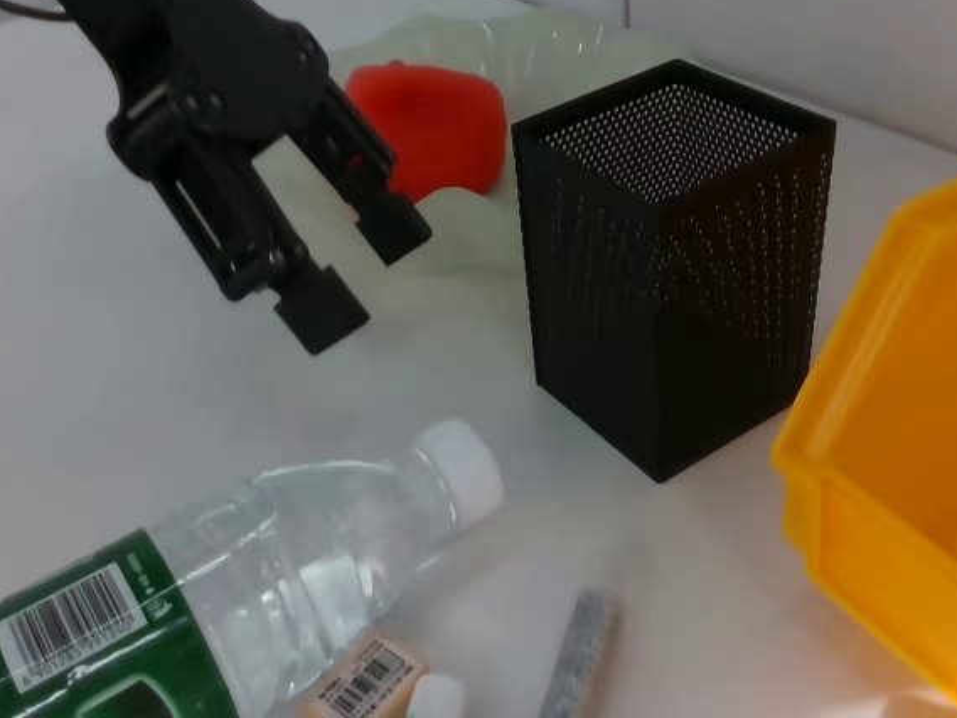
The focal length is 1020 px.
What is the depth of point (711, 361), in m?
0.328
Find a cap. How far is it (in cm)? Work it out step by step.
Location: (464, 460)
Edges: (438, 423), (489, 515)
Size in pixels = √((489 − 438)² + (515 − 423)²) = 105 px
True size ≈ 3.1 cm
Distance from the camera = focal length × true size ÷ size in pixels = 1020 × 3.1 ÷ 105 = 30.1 cm
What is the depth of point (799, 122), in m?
0.318
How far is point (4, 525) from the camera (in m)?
0.360
